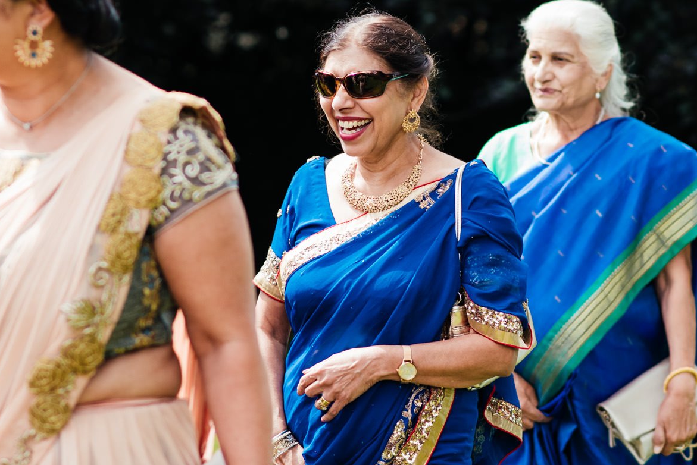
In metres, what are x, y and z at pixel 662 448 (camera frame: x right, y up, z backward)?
(1.03, -0.71, -4.67)

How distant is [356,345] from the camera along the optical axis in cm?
360

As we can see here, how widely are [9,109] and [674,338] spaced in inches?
116

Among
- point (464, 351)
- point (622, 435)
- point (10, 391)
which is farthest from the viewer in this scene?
point (622, 435)

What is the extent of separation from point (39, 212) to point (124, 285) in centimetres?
17

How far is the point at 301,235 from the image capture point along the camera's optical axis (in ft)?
12.6

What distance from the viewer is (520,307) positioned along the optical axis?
358 centimetres

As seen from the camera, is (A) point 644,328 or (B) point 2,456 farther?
(A) point 644,328

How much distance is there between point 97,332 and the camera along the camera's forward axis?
2.24 m

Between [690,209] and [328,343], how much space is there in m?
1.77

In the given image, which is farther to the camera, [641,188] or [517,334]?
[641,188]

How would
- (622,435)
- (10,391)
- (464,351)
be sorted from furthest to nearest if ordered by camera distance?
1. (622,435)
2. (464,351)
3. (10,391)

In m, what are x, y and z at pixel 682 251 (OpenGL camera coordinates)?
(1.13, -0.07, -4.81)

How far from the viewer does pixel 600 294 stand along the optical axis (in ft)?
15.6

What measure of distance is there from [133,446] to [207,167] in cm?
45

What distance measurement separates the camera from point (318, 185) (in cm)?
388

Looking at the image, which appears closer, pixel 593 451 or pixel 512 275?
pixel 512 275

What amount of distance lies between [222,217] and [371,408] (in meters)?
1.38

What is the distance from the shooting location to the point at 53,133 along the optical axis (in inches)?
90.7

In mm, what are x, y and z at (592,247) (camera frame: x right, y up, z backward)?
(825, -52, -4812)

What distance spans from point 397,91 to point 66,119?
1.55m

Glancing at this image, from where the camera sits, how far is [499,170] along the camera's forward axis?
203 inches

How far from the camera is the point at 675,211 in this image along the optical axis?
4839mm
